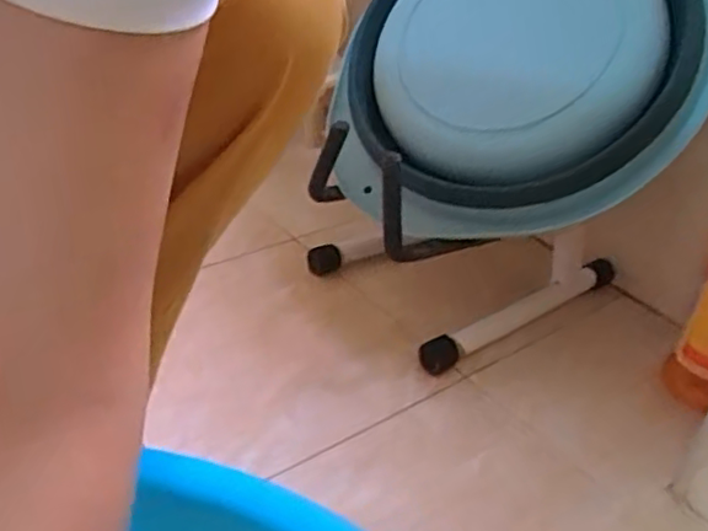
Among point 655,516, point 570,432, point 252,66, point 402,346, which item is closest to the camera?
point 252,66

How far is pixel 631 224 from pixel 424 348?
312mm

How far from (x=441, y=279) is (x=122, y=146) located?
0.675 meters

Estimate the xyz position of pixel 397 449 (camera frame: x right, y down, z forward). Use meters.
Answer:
(0.039, 0.165, 0.676)

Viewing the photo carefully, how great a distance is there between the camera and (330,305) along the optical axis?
83.3cm

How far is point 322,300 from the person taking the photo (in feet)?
2.751

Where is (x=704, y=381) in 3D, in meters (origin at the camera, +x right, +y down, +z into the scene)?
(0.338, 0.112, 0.723)

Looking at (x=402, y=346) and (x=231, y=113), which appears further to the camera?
(x=402, y=346)

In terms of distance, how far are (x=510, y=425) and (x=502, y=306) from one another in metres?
0.175

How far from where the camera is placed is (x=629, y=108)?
2.176ft

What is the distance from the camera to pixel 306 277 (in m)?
0.868

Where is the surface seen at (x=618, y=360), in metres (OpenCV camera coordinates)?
(0.282, 0.101, 0.798)

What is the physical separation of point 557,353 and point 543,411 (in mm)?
88

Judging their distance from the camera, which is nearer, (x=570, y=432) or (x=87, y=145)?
(x=87, y=145)

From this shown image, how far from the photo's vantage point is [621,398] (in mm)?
749

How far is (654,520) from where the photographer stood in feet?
2.012

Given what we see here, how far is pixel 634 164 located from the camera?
2.146ft

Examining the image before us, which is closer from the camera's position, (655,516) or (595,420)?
(655,516)

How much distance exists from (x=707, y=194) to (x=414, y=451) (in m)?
0.400

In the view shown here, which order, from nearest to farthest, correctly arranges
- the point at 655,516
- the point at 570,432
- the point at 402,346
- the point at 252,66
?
the point at 252,66 → the point at 655,516 → the point at 570,432 → the point at 402,346

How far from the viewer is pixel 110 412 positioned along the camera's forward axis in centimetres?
24.2

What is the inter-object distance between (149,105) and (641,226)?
29.52 inches

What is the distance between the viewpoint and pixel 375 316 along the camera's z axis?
2.688 feet
